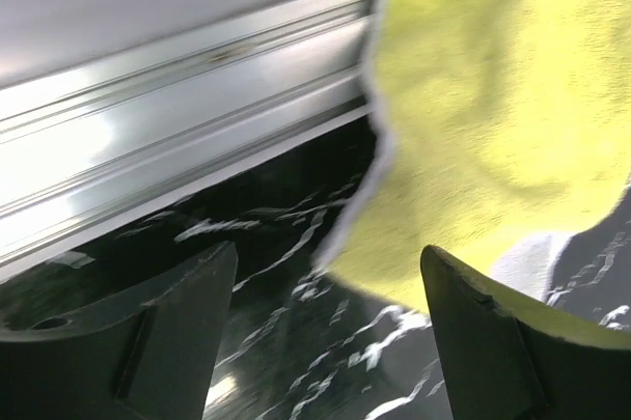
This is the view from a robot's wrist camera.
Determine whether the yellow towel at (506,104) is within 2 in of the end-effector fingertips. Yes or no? No.
